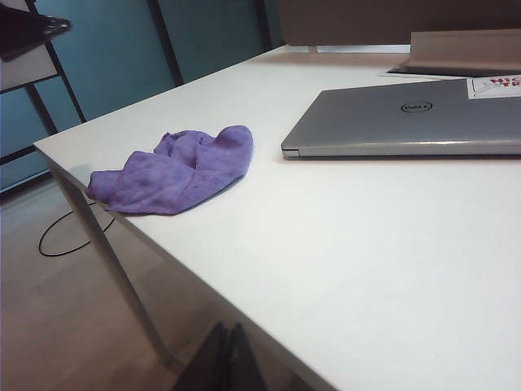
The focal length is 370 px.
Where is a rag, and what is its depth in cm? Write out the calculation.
Location: (176, 171)
Edge pixels: (105, 209), (251, 133)
Size in pixels = sqrt((251 - 105)**2 + (209 - 133)**2) = 165 px
Actual size ~ 23.0 cm
Depth = focal length * actual size / size in pixels = 370 * 23.0 / 165 = 51.6 cm
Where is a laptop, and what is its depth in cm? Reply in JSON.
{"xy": [407, 118], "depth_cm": 48.3}
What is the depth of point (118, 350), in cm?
121.6
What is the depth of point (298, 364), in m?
0.246
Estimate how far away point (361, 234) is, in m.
0.337
